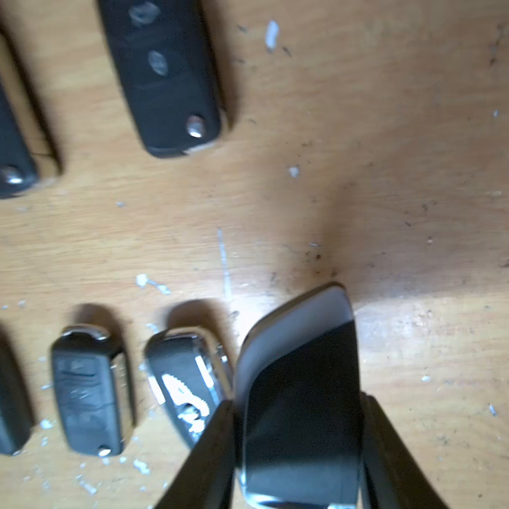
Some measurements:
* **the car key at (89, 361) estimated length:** 6.6 centimeters
